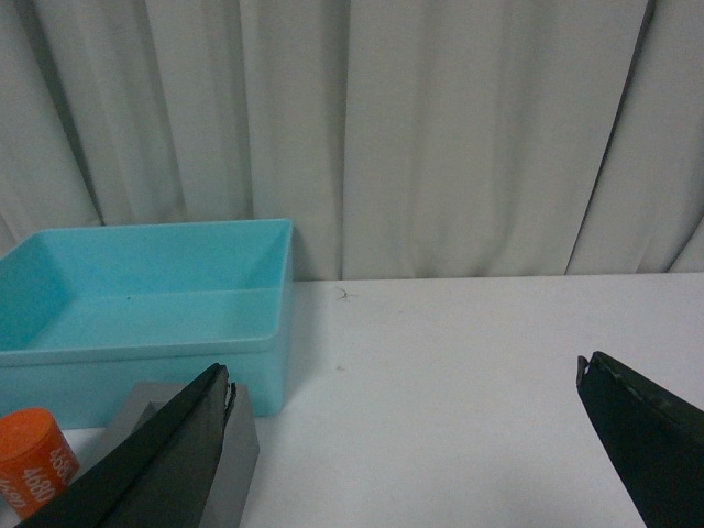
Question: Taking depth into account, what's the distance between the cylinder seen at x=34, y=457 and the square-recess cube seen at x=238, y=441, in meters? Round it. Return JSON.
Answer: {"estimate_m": 0.14}

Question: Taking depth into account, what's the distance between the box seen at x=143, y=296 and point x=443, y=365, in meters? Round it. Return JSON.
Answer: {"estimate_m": 0.41}

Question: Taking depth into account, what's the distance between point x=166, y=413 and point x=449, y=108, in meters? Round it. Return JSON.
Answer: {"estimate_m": 0.49}

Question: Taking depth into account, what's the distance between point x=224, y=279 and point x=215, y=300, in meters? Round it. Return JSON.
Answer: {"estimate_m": 0.03}

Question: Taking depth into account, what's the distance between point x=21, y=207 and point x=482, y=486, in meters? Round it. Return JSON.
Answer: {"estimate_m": 0.62}

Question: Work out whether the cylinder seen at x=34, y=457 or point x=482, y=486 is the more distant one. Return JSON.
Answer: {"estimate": "point x=482, y=486"}

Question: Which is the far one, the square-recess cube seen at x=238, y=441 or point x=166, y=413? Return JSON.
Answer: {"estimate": "square-recess cube seen at x=238, y=441"}

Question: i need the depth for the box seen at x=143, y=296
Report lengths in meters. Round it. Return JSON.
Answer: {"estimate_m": 0.59}

